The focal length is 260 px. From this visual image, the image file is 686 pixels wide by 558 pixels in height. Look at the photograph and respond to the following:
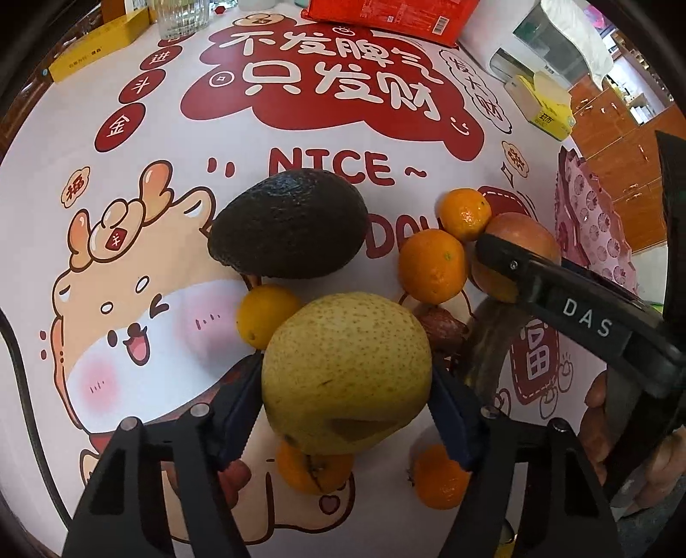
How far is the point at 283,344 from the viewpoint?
0.082 meters

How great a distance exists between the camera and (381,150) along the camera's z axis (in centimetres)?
18.9

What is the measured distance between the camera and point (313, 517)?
122mm

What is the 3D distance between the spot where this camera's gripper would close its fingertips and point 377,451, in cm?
7.0

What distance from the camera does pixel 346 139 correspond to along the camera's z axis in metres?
0.182

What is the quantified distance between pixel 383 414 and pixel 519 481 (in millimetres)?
235

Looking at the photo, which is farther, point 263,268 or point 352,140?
point 352,140

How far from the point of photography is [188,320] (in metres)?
0.131

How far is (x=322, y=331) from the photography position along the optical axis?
0.078 m

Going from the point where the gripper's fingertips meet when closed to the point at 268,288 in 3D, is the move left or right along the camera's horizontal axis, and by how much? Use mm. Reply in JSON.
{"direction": "left", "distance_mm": 35}

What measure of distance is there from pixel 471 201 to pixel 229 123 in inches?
7.46

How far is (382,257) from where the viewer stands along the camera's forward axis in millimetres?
168

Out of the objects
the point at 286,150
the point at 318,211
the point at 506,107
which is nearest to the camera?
the point at 318,211

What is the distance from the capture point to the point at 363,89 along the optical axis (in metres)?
0.203

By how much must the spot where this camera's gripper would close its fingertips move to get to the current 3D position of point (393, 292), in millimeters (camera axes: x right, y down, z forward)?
(33, -34, 35)

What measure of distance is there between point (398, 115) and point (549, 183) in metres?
0.252

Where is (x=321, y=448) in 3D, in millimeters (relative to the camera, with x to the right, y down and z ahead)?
(-8, 60, 88)

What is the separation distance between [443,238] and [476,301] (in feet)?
0.228

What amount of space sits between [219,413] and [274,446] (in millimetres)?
75

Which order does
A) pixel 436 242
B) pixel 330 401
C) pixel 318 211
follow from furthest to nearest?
1. pixel 436 242
2. pixel 318 211
3. pixel 330 401

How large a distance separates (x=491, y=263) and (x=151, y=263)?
0.660ft

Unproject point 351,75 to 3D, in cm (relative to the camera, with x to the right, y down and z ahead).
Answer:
(1.0, -22.3, 20.6)

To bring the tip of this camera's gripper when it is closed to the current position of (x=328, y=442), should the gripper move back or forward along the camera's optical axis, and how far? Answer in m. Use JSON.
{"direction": "back", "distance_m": 0.045}

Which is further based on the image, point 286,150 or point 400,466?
point 286,150

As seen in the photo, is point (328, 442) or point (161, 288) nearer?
point (328, 442)

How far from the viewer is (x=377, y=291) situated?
16.3 cm

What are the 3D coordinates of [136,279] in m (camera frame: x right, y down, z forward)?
(-0.125, -0.007, 0.126)
